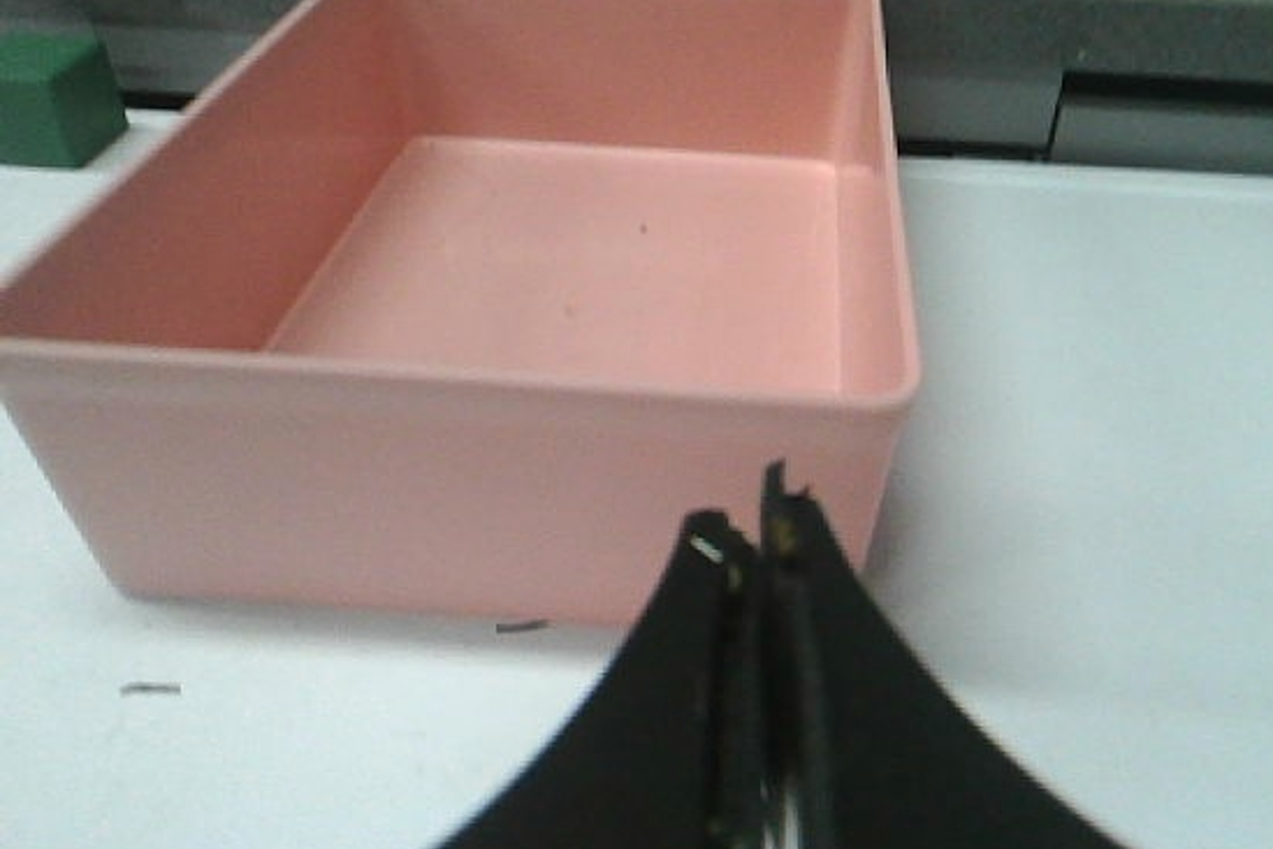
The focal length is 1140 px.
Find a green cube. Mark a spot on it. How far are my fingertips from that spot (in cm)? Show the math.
Where the fingertips would meet: at (763, 595), depth ≈ 11.7 cm
Green cube: at (59, 93), depth ≈ 53.4 cm
Forward = object depth - fingertip depth = 53.4 - 11.7 = 41.7 cm
Right of the fingertips ≈ -31.6 cm
Down from the fingertips ≈ -11.9 cm
Straight-line distance = √(forward² + right² + down²) = √(41.7² + (-31.6)² + (-11.9)²) = 53.7 cm
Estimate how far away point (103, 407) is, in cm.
28.9
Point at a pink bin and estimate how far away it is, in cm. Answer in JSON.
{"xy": [481, 286], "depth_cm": 47.8}
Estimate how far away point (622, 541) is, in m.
0.309
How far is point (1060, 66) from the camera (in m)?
0.560
